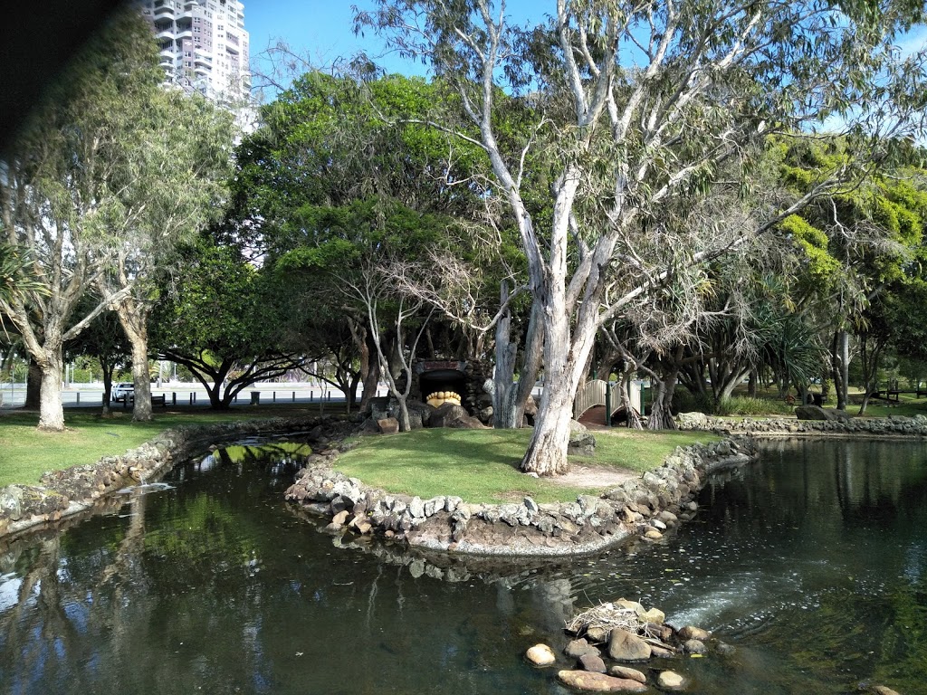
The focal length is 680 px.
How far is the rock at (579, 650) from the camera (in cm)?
694.5
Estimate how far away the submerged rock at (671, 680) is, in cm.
636.3
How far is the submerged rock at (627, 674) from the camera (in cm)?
646.9
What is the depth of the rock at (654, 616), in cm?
766.4
